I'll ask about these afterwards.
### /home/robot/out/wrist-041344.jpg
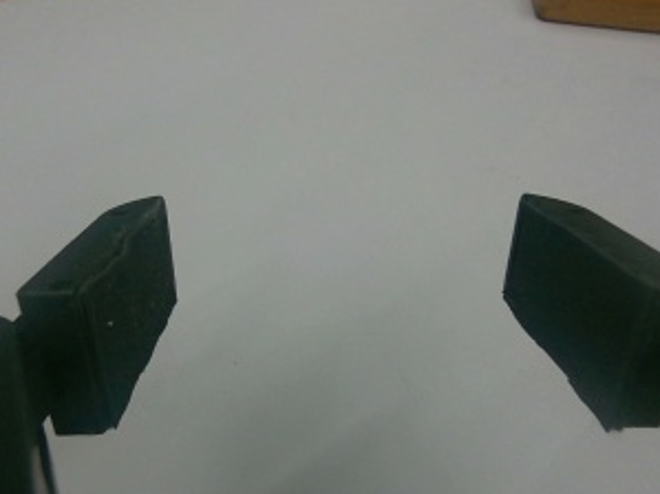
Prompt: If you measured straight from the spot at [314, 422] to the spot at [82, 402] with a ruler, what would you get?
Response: roughly 88 millimetres

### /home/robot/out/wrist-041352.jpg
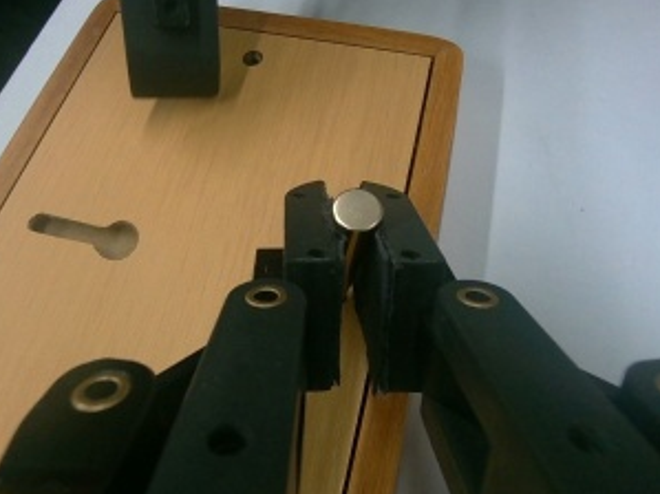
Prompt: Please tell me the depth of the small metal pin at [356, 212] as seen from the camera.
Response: roughly 94 millimetres

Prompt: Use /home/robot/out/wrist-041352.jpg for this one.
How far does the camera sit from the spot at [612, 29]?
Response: roughly 143 millimetres

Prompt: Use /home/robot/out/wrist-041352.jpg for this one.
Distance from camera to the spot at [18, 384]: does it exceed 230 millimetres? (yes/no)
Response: no

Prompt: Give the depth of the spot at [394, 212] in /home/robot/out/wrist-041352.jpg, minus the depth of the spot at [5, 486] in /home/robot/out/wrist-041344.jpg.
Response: 48 millimetres

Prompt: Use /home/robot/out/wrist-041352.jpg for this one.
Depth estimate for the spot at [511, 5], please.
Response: roughly 168 millimetres

